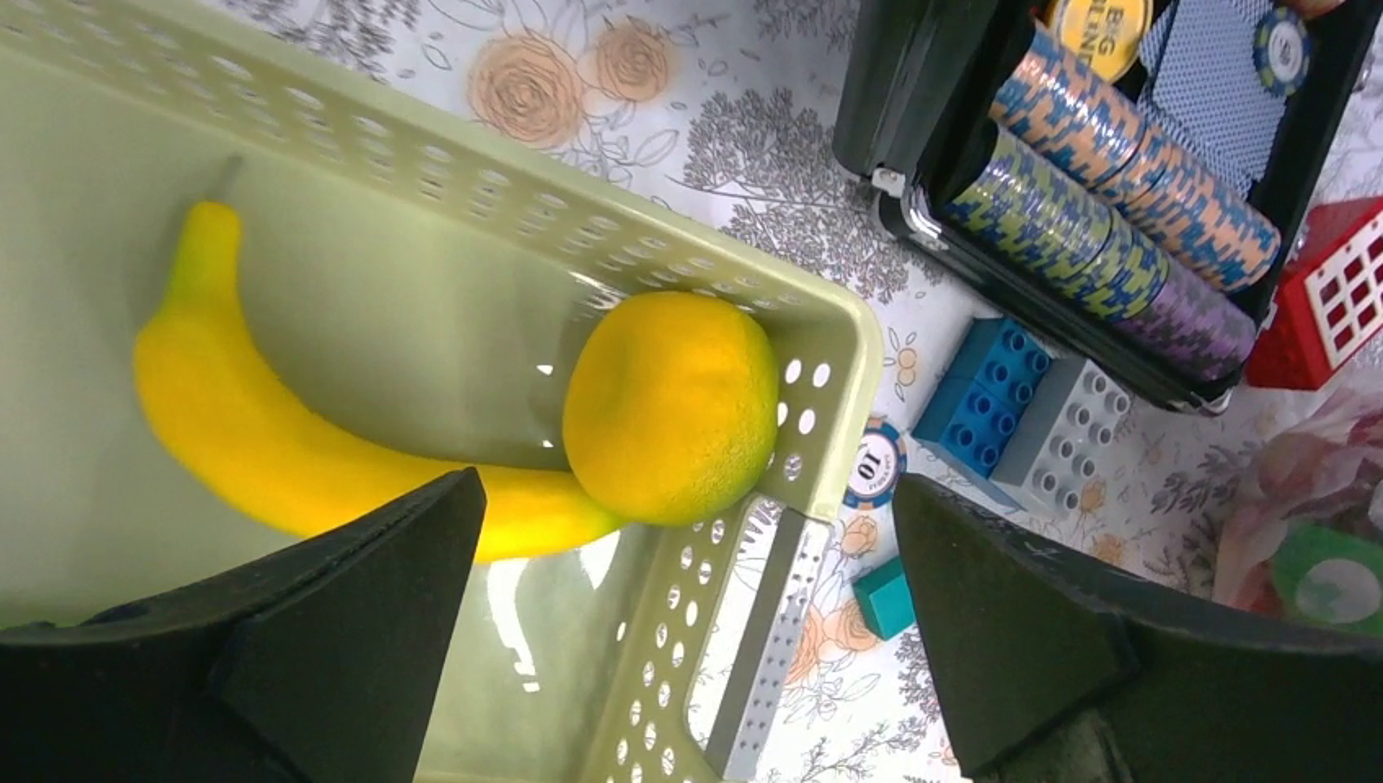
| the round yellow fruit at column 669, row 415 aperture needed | 65 mm |
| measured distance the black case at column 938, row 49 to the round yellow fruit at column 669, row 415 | 112 mm |
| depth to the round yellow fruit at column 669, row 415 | 193 mm |
